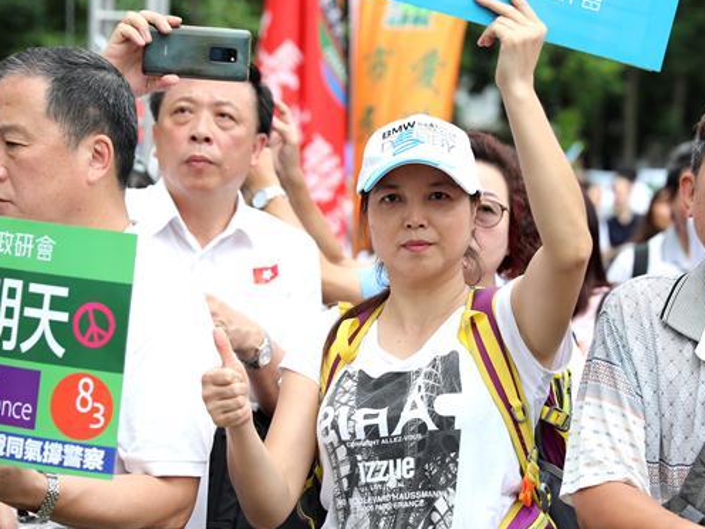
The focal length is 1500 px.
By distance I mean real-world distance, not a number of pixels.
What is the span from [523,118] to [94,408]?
917mm

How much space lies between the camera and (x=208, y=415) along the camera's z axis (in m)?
2.77

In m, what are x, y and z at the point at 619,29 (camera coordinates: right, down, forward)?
(0.52, -0.46, 2.89)

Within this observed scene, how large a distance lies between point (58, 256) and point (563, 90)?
24.8 metres

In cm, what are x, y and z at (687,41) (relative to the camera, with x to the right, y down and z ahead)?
(669, -445, 2968)

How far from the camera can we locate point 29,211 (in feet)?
9.32

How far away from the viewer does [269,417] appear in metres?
3.51

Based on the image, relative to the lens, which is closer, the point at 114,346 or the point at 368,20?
the point at 114,346

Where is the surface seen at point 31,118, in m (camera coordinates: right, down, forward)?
(-0.60, -0.27, 2.85)

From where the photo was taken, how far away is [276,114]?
4.63 metres

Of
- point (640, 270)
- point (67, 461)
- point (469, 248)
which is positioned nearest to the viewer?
point (67, 461)

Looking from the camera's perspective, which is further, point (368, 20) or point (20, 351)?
point (368, 20)

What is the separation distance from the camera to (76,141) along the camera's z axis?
9.38ft

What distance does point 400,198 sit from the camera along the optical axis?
3.00 m

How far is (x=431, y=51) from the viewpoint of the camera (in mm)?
7298

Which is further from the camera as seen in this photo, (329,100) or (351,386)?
(329,100)

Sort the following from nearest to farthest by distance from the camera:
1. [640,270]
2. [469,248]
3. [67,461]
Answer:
[67,461]
[469,248]
[640,270]

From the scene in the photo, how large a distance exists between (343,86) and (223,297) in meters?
3.92

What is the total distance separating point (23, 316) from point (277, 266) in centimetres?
130

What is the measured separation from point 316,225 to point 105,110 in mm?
1957

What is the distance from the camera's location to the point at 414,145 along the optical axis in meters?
2.94

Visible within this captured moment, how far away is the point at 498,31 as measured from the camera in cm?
278

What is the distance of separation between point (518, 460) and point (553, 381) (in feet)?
0.76
